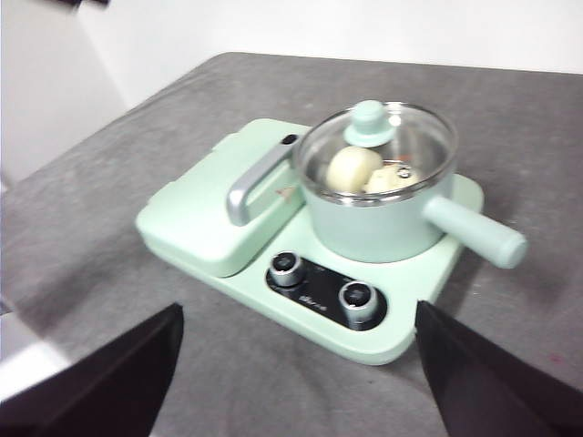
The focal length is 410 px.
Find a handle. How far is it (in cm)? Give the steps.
Pixel: (474, 229)
Edge pixels: (465, 246), (481, 215)
Span in the image = √((481 − 465)² + (246 − 215)²) = 35 px
Actual span ≈ 2.9 cm
Depth = focal length × actual span / span in the image = 410 × 2.9 / 35 = 34.0 cm
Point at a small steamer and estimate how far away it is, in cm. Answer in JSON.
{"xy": [377, 218], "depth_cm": 37.0}
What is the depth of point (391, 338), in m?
0.355
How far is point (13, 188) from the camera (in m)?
0.813
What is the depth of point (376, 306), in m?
0.370
